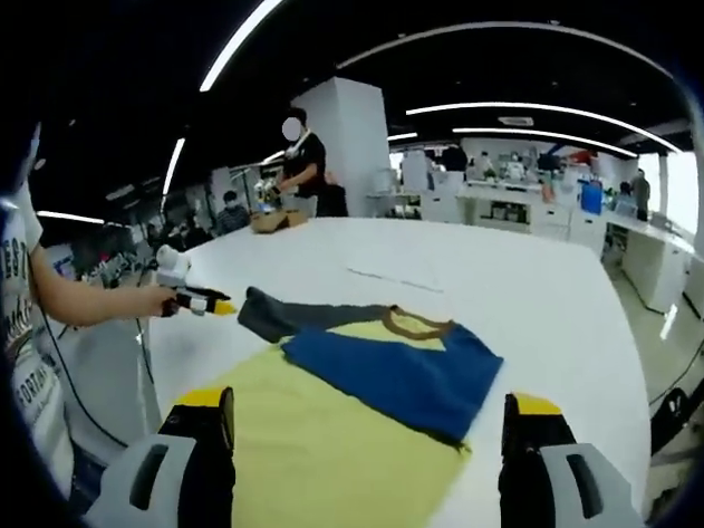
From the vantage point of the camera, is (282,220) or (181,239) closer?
(282,220)

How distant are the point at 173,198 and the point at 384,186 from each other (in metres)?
4.555

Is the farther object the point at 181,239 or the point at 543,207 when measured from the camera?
the point at 181,239

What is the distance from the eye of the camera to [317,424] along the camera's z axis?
232 millimetres

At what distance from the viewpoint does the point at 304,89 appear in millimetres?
2969

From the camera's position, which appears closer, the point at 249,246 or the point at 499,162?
the point at 249,246

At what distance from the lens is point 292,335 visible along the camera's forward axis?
40.5cm

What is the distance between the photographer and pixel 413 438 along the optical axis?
198 mm

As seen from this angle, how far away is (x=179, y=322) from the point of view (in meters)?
0.519

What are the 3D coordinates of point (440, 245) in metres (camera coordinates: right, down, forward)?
(0.296, -0.067, 0.760)

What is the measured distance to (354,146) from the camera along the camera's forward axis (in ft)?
9.184

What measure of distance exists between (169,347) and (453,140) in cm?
634.3

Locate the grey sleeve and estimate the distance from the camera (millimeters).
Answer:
(291,314), 482 millimeters

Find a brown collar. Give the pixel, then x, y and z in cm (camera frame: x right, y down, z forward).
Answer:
(414,323), at (10.9, 10.3, 39.5)

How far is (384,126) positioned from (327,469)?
12.261ft

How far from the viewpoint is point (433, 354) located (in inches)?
12.28

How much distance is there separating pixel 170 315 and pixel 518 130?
6.331 meters

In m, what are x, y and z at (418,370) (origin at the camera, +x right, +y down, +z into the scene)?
(0.089, 0.141, 0.284)

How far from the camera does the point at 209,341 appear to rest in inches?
16.68
